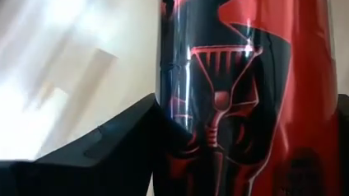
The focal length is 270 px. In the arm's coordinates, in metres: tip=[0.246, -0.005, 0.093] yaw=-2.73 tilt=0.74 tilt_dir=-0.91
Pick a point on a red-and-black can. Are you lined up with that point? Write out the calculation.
Red-and-black can: pixel (245, 17)
Going straight down, the gripper lands at: (239, 106)
Offset right in the image ~ 0.009 m
Offset up in the image ~ 0.017 m
Image right, in the arm's axes = (cos(yaw), sin(yaw)) = (cos(-2.73), sin(-2.73)) = (-0.916, -0.400)
Image up, in the arm's axes = (-sin(yaw), cos(yaw)) = (0.400, -0.916)
Move = offset right * image right + offset up * image up = 0.009 * (-0.916, -0.400) + 0.017 * (0.400, -0.916) = (-0.001, -0.019) m
Target = tip + move = (0.246, -0.005) + (-0.001, -0.019) = (0.245, -0.024) m
Length of the move = sqrt((-0.001)**2 + (-0.019)**2) = 0.019 m
Lined up (within 0.02 m)? 0.019 < 0.02, so yes
